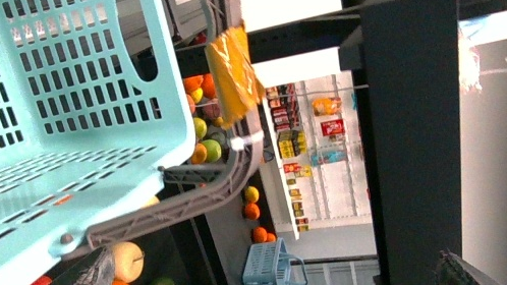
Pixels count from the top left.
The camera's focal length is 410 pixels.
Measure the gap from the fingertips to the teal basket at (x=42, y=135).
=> About 17.5 in.
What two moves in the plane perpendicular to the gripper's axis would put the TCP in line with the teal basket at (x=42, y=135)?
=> 9.3 in left; 5.0 in down.
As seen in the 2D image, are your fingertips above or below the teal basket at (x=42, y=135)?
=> Below.
